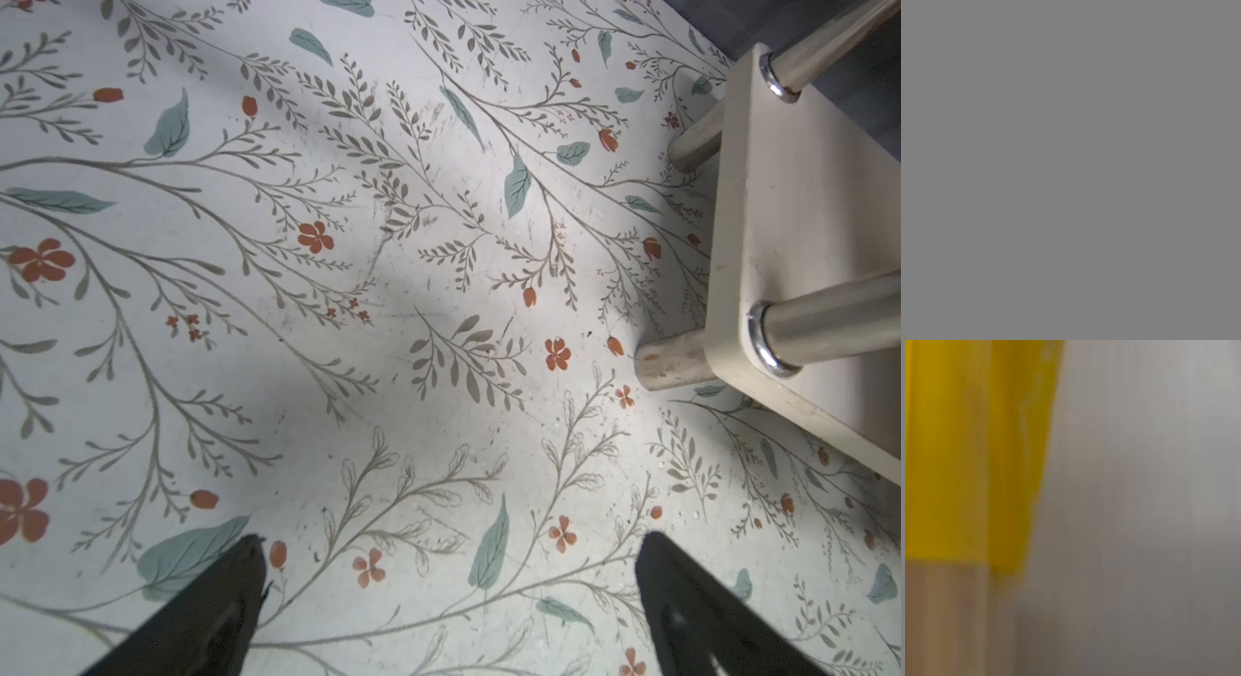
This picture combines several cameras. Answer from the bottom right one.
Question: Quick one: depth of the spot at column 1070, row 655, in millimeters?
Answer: 131 millimeters

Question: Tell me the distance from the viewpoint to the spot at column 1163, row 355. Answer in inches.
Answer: 6.6 inches

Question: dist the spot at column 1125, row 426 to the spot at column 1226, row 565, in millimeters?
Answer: 46 millimeters

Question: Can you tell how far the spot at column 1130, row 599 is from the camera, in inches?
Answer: 5.4 inches

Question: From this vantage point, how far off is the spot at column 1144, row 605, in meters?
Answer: 0.136 meters

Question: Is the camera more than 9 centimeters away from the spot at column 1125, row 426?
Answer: yes

